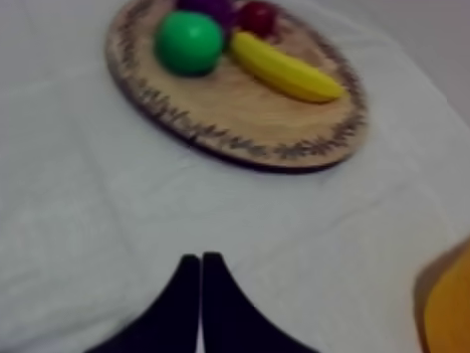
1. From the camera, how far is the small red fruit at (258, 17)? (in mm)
Maybe 430mm.
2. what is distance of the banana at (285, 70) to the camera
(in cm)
About 38.9cm from the camera.
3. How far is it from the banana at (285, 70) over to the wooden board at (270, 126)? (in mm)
Best guess: 65mm.
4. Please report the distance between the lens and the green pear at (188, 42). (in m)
0.350m, roughly.
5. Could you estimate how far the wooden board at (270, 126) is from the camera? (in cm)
Roughly 37.2cm from the viewpoint.
